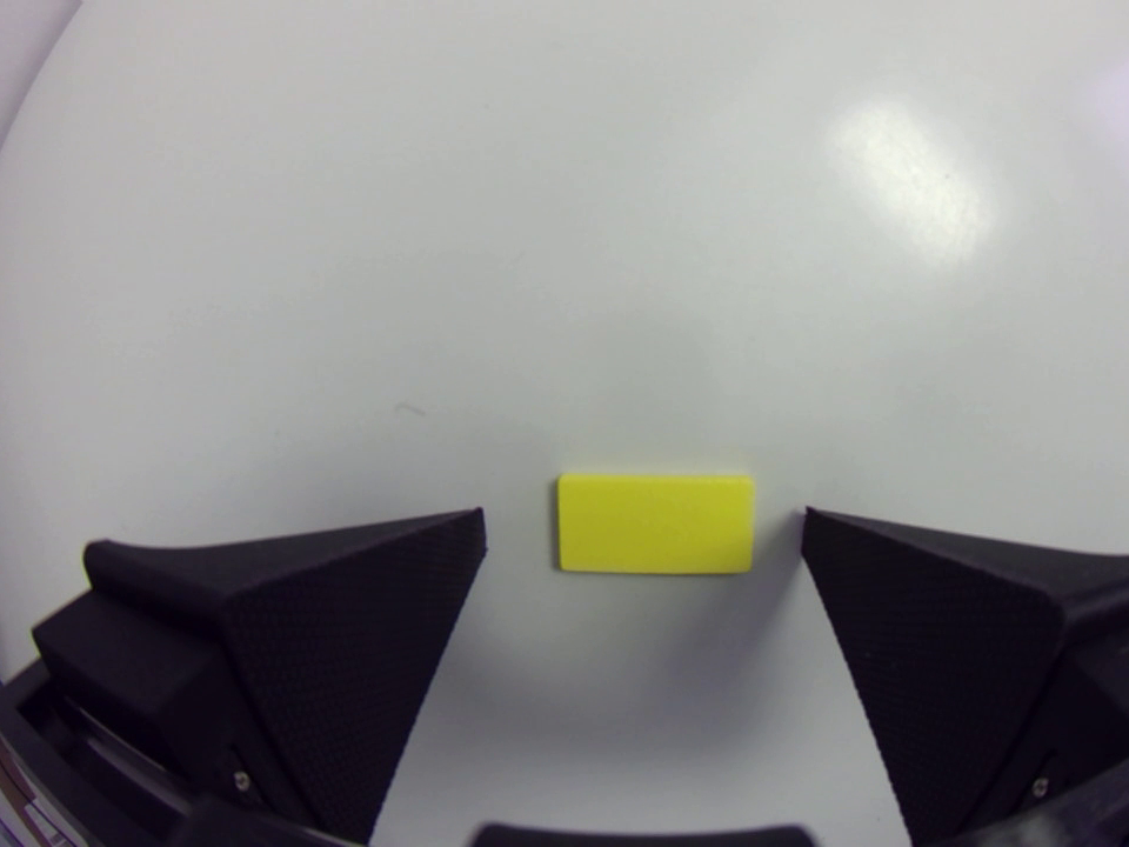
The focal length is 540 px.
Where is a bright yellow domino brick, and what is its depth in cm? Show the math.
Pixel: (645, 525)
Edge pixels: (559, 523), (752, 526)
Apparent size = √((752 − 559)² + (526 − 523)²) = 193 px
Physical size ≈ 4.2 cm
Depth = focal length × physical size / apparent size = 540 × 4.2 / 193 = 11.8 cm
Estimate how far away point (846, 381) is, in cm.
11.3
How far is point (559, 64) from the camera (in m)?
0.11
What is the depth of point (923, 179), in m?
0.11
